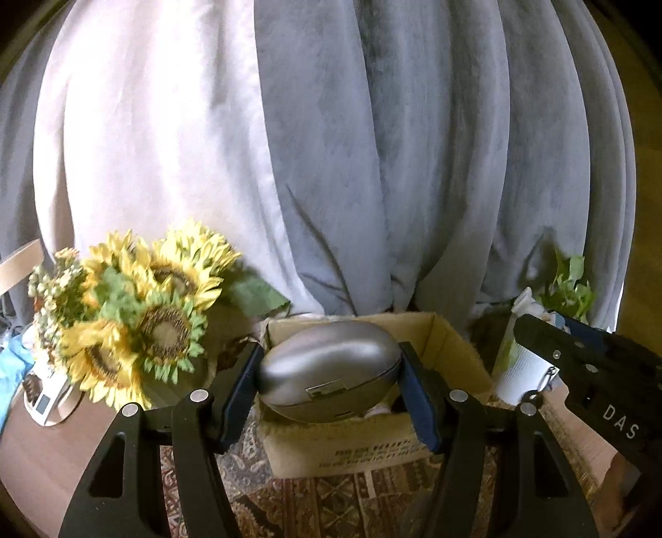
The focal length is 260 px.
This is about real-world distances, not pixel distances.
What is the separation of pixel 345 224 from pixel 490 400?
38.9 centimetres

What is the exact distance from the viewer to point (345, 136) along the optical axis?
0.26 metres

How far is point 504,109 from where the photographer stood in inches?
8.25

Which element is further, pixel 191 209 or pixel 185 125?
pixel 191 209

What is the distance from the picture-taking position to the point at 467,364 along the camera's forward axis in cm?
25.5

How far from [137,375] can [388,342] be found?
0.18 metres

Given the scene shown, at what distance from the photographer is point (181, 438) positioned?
50mm

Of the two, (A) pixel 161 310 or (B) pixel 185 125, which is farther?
(B) pixel 185 125

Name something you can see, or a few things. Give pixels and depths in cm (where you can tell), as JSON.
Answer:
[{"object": "open cardboard box", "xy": [449, 339], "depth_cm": 29.7}, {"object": "patterned cloth", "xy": [331, 505]}, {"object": "silver case", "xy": [329, 379], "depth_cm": 8.9}, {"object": "sunflowers", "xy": [137, 319], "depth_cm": 16.0}]

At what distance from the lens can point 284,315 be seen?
16.29 inches

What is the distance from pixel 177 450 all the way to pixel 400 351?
0.293 ft

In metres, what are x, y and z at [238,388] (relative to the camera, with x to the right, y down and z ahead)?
(-0.031, 0.038, 0.079)

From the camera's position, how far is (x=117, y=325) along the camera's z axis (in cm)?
14.0

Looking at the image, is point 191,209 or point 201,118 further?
point 191,209

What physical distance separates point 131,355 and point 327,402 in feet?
0.49

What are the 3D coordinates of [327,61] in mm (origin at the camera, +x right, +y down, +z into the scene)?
(0, -248, 209)

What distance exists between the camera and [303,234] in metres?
0.41

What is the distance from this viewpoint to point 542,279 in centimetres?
37.7
